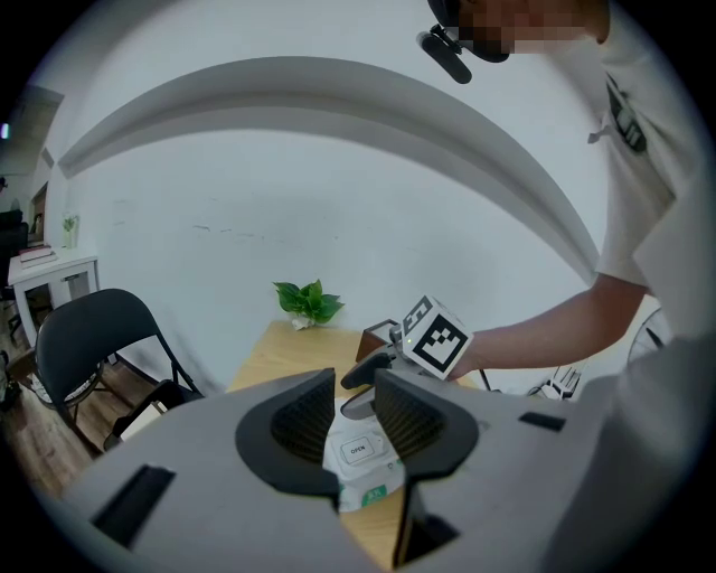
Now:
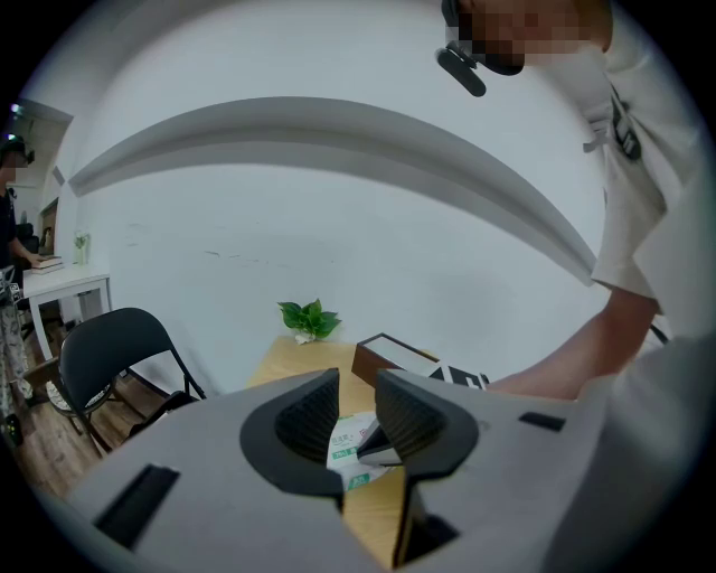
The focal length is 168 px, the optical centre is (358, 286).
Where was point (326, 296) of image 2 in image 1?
[325, 276]
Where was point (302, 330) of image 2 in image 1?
[300, 314]
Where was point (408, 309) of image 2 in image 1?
[416, 294]
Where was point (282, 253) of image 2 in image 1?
[279, 227]
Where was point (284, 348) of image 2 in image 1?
[280, 334]
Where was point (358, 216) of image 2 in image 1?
[366, 188]
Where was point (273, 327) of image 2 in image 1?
[268, 310]
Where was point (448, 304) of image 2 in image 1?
[457, 291]
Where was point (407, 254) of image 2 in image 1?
[418, 234]
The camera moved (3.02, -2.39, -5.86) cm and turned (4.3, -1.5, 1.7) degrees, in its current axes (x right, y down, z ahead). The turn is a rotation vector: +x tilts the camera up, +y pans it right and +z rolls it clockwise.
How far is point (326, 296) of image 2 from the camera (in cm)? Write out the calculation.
Match in image 1: (325, 276)
Lens distortion: small
With the camera's turn undone = (325, 276) rotated by (-4.3, 1.5, -1.7) degrees = (329, 290)
Shift in y = 290 - 296 = -6 px, too small to triangulate
Depth: about 59.3 cm
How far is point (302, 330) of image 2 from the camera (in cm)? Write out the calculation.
Match in image 1: (300, 314)
Lens distortion: small
With the camera's turn undone = (300, 314) rotated by (-4.3, 1.5, -1.7) degrees = (305, 329)
Shift in x = 305 - 302 = 3 px, too small to triangulate
Depth: about 55.6 cm
